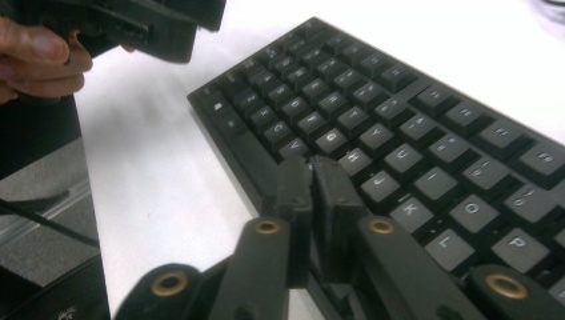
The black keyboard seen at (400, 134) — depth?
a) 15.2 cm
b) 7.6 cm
a
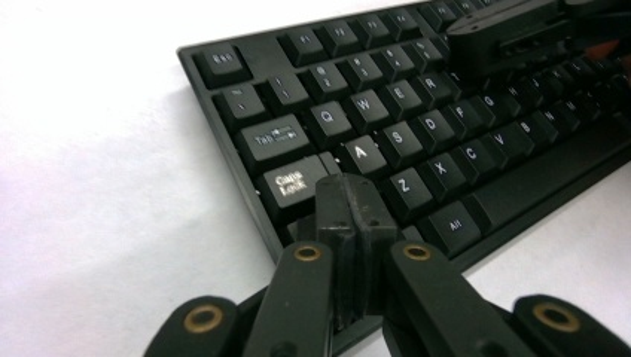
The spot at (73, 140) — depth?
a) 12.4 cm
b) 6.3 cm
a
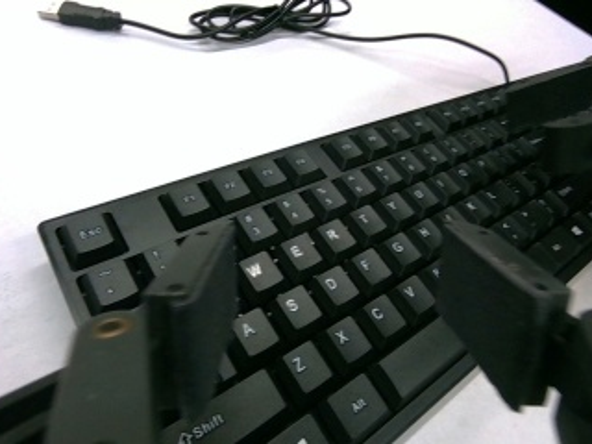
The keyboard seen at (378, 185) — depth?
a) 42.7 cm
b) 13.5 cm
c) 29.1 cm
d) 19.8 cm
d
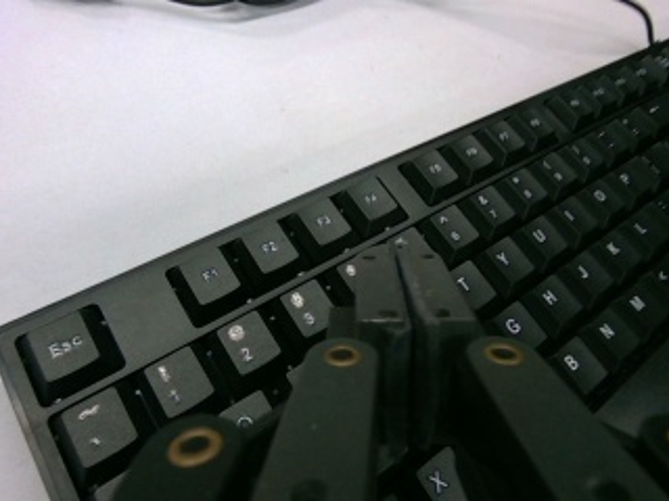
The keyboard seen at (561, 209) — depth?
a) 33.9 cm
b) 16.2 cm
b
